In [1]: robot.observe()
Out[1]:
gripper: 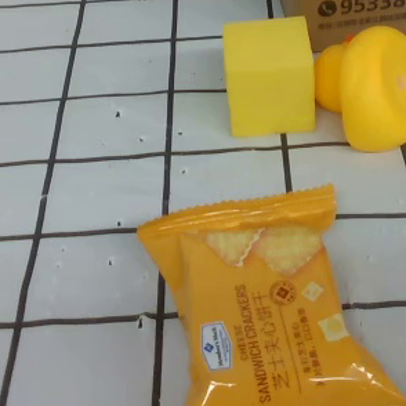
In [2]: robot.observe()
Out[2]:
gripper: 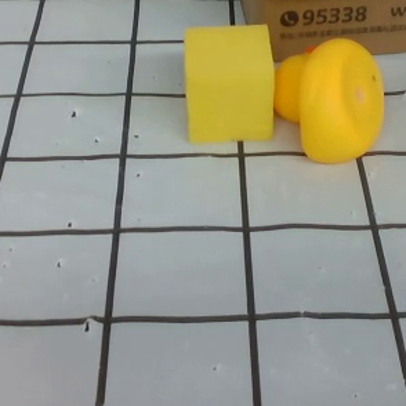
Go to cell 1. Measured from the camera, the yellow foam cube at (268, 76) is 13 in away.
